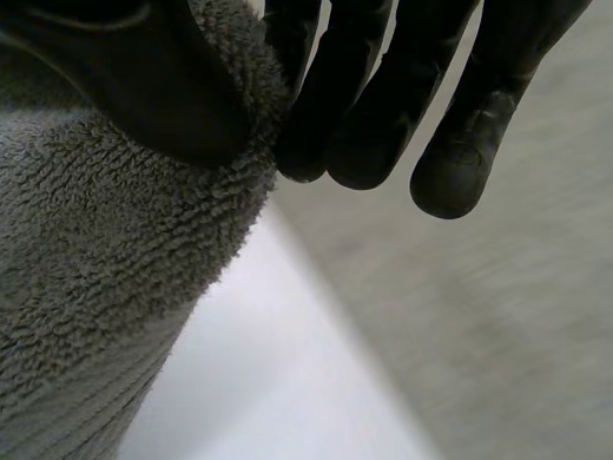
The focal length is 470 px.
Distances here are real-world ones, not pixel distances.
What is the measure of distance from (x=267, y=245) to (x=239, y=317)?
0.16 m

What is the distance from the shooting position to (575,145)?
0.51m

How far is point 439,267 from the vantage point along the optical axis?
0.59 metres

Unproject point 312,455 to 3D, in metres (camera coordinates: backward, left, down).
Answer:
(-0.465, -0.006, 0.224)

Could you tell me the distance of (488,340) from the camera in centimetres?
58.0

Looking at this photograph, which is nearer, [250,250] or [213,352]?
[213,352]

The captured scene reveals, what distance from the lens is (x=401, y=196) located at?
59.4 centimetres

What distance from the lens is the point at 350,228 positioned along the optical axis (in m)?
0.63

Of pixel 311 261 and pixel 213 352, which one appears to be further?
pixel 311 261

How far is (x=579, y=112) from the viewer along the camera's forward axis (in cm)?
50.1

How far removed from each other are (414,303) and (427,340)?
5.1 cm

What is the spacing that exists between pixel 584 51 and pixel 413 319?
1.203 ft

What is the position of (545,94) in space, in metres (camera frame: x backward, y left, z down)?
(-0.514, -0.266, -0.150)

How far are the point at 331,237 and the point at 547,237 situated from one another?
265 mm

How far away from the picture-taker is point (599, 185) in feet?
1.65

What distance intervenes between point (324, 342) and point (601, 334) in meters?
0.32

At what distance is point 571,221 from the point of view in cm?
51.9

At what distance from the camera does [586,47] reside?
19.31 inches

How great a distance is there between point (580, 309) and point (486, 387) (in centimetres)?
15.0

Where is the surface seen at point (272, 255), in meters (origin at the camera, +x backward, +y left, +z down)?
(-0.642, 0.046, 0.035)

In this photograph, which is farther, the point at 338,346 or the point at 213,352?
the point at 338,346
